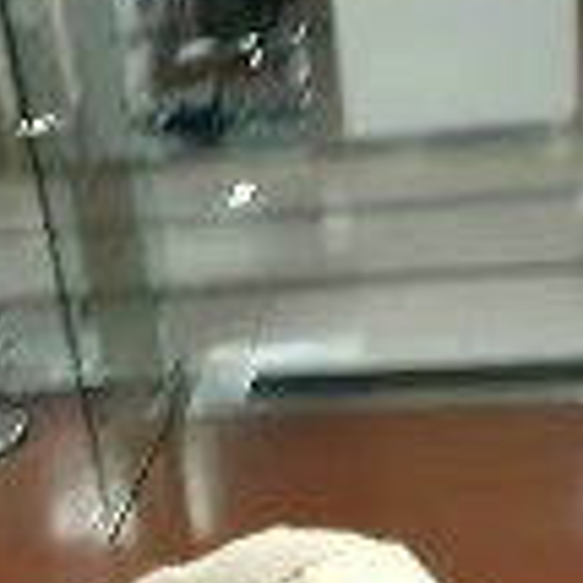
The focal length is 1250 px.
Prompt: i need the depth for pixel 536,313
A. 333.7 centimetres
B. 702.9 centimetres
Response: A

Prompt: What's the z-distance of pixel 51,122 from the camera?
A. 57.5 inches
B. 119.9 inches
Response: B

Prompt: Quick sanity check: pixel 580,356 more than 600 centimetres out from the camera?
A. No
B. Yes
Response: A

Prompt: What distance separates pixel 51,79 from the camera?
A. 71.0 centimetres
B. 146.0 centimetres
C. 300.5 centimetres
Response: C

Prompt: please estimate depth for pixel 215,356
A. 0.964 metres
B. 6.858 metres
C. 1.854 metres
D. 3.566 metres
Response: D

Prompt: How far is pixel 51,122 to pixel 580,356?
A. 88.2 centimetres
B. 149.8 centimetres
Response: B

